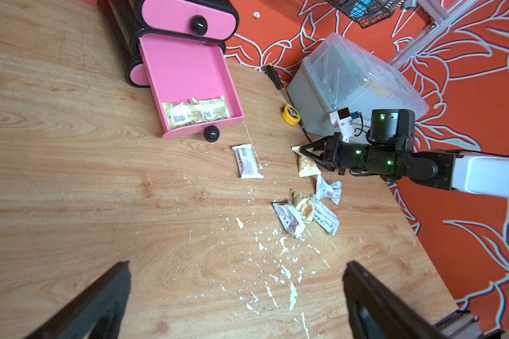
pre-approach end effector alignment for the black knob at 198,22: 6.1 cm left, 10.7 cm up.
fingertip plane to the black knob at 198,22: 35.9 cm.
